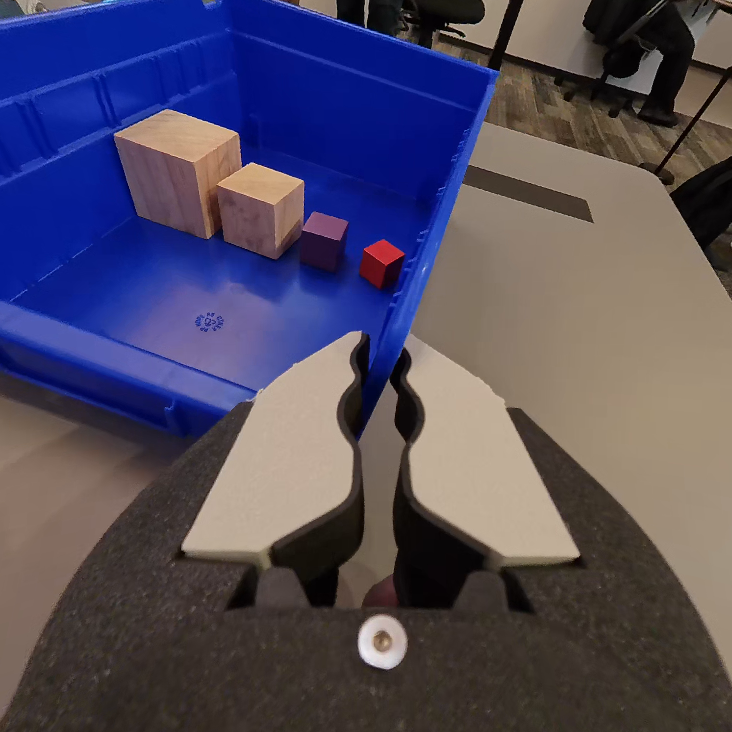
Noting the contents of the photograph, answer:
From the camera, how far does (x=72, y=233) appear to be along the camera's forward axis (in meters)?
0.23

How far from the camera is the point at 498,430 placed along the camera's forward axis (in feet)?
0.28

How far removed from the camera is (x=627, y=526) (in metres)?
0.07

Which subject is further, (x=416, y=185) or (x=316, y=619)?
(x=416, y=185)

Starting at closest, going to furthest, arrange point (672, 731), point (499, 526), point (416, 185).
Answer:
point (672, 731) → point (499, 526) → point (416, 185)

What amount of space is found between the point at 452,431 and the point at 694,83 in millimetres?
5261

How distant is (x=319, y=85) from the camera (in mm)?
302

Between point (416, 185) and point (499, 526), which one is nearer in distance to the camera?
point (499, 526)

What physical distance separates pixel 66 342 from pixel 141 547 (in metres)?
0.10

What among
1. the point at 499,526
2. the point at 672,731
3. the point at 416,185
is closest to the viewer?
the point at 672,731

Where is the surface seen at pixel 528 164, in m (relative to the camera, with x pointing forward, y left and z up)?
(0.451, -0.188, 0.233)

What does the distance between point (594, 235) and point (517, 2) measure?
64.82 inches

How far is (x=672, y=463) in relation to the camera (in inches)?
8.61

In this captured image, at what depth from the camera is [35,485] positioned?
0.528ft

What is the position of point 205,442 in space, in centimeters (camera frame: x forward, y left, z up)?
(8.3, 3.3, -1.6)

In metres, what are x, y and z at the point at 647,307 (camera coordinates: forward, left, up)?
(0.313, -0.230, 0.047)

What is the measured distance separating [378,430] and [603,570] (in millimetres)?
145

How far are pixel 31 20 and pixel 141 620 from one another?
266 mm

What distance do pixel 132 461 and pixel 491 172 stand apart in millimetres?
421

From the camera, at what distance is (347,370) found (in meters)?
0.10

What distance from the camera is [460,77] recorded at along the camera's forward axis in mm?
276

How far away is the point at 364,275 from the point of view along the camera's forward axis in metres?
0.26
